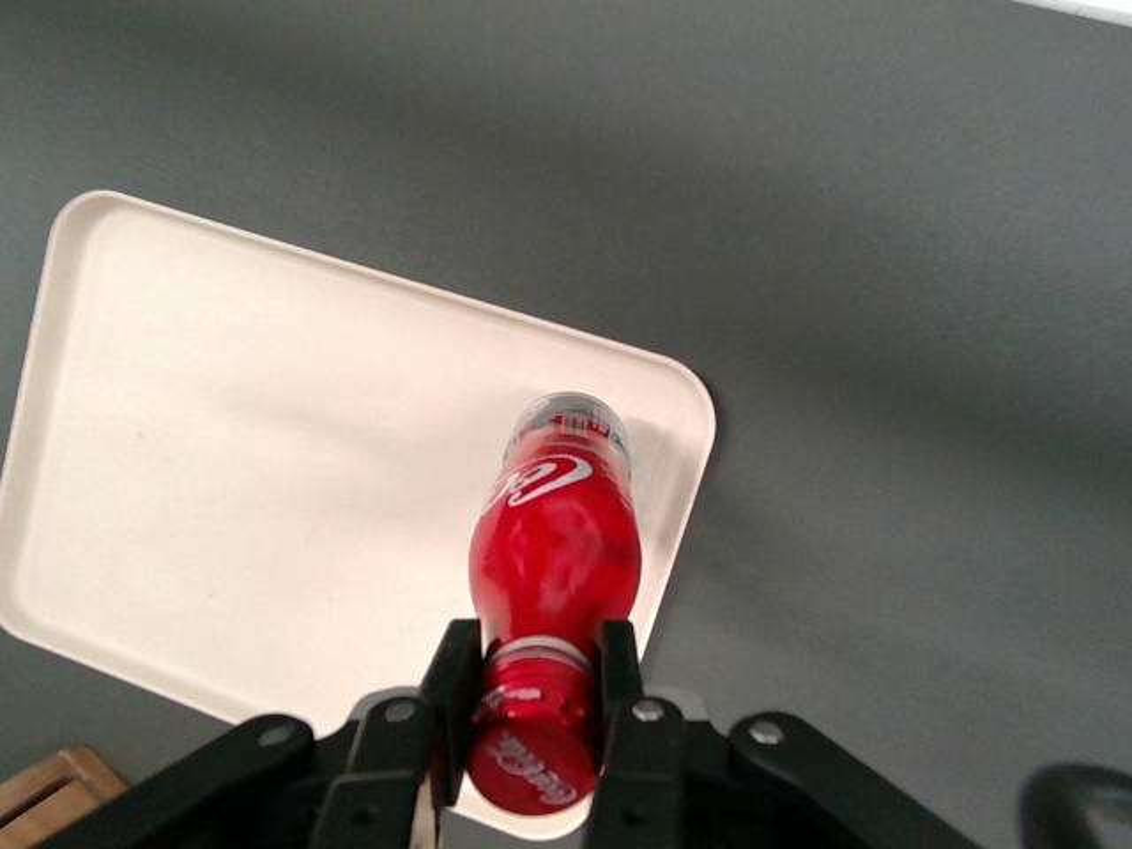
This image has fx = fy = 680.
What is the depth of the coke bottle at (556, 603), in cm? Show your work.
Real size ≈ 4.0 cm
Edge pixels: (474, 603), (633, 604)
Size in pixels = √((633 - 474)² + (604 - 603)²) = 159 px
Depth = focal length · real size / size in pixels = 680 · 4.0 / 159 = 17.1 cm
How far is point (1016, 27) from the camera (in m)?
0.320
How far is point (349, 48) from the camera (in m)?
0.362
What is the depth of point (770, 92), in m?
0.337
